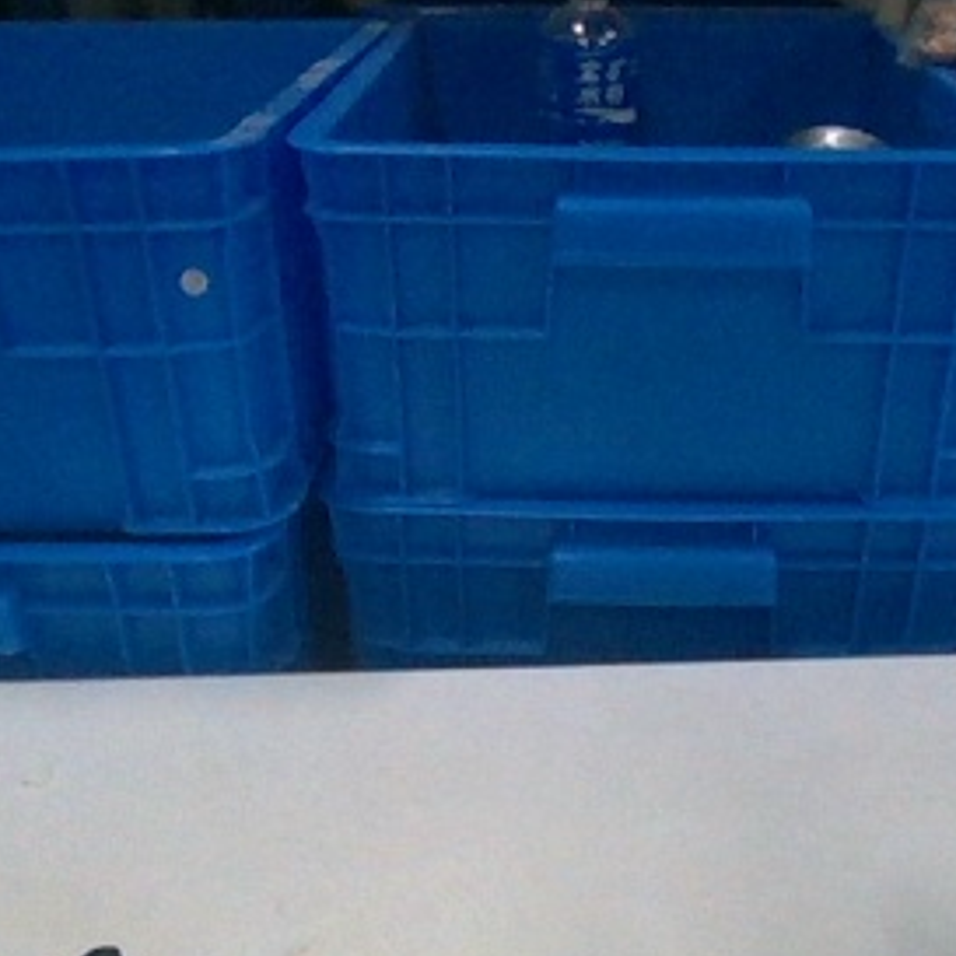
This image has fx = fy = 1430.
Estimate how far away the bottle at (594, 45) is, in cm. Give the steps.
Physical size ≈ 5.3 cm
Edges: (544, 45), (632, 45)
Size in the image = 632 - 544 = 88 px
Distance = focal length · physical size / size in the image = 1430 · 5.3 / 88 = 86.1 cm
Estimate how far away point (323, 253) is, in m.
0.589
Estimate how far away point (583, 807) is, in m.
0.535
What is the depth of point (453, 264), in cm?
58.3
